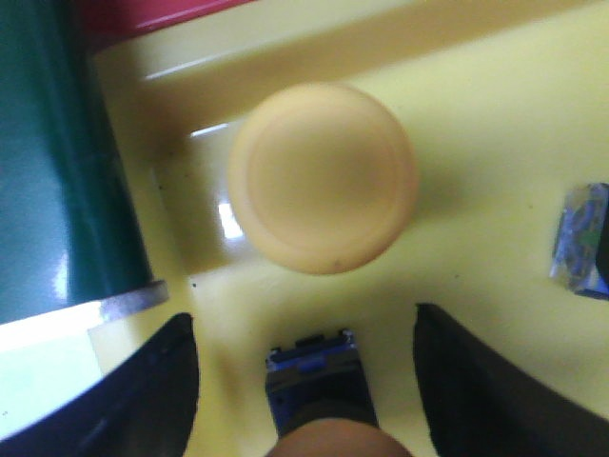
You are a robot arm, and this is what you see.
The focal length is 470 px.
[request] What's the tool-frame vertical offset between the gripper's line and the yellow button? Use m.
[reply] 0.047 metres up
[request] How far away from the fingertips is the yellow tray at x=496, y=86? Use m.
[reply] 0.118 metres
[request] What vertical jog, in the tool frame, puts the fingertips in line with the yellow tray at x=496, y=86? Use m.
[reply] 0.055 metres up
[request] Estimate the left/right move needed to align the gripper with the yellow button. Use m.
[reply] 0.001 metres right
